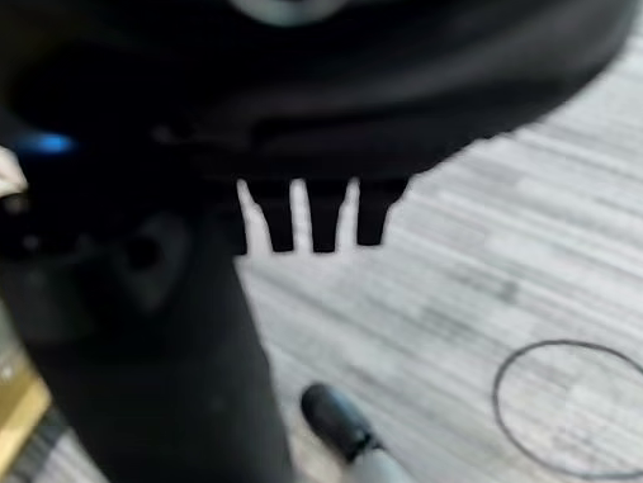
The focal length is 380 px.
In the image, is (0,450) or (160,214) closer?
(160,214)

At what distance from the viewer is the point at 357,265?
60.6cm

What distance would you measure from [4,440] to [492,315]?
0.676 meters

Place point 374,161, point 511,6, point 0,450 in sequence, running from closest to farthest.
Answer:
point 511,6
point 374,161
point 0,450

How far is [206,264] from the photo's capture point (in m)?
0.077

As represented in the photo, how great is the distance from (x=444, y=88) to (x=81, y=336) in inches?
2.71

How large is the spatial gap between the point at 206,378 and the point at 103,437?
2.5 cm

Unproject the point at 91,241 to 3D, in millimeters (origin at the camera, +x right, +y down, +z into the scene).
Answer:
(-37, 0, 62)

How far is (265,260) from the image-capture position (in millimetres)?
637

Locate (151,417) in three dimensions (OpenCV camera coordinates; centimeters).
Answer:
(-3.4, 3.5, 7.5)

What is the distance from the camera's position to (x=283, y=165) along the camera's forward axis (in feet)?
0.219

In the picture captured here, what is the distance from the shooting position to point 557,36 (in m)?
0.047

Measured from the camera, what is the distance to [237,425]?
8.6 cm

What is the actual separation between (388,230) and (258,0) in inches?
23.15

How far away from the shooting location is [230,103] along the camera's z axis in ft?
0.170

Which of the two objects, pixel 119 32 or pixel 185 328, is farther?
pixel 185 328

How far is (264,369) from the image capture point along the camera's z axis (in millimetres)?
94

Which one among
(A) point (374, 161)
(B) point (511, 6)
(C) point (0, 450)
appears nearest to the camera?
(B) point (511, 6)

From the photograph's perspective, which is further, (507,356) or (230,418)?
(507,356)

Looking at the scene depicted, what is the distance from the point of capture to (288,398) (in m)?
0.549

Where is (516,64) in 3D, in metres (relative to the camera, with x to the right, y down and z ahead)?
(0.024, -0.022, 0.049)

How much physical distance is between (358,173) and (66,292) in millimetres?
52

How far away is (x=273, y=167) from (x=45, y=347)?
0.169 feet
